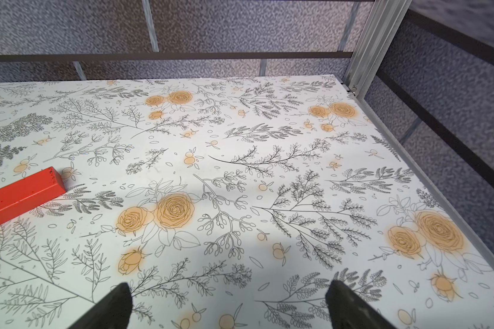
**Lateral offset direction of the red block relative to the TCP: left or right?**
Left

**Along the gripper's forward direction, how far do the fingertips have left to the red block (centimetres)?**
9.9 cm

